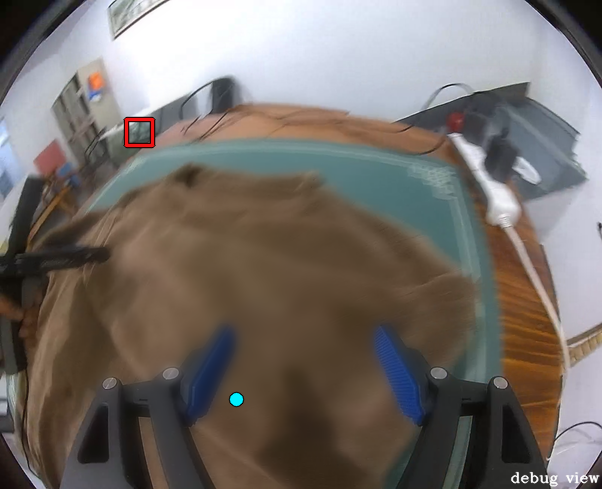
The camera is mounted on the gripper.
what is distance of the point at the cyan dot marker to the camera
Approximately 13.6cm
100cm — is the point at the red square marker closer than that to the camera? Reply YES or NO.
NO
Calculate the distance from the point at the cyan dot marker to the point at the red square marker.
Approximately 277.0cm
